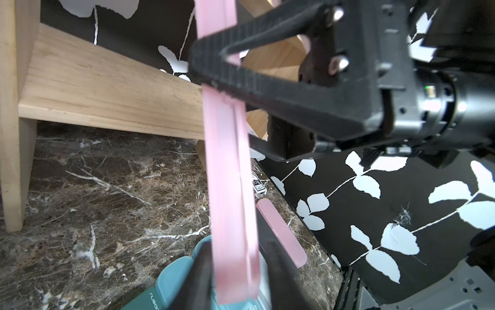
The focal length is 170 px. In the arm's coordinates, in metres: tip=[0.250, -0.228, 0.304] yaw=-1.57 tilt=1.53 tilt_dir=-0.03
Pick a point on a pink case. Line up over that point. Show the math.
Pink case: pixel (232, 212)
Going straight down, the gripper lands at: (243, 248)
Offset right in the picture ≈ -0.018 m
Offset up in the picture ≈ 0.002 m
Picture right, in the arm's axes = (cos(yaw), sin(yaw)) = (cos(-1.57), sin(-1.57)) = (0.001, -1.000)
Picture up, in the arm's axes = (-sin(yaw), cos(yaw)) = (1.000, 0.001)
Move = offset right × picture right + offset up × picture up = -0.018 × (0.001, -1.000) + 0.002 × (1.000, 0.001) = (0.002, 0.018) m
Goal = tip + move = (0.250, -0.228) + (0.002, 0.018) = (0.252, -0.210) m
Length of the move = √(0.002² + 0.018²) = 0.018 m
Lined up to begin with (within 0.02 m)? 0.018 < 0.02, so yes
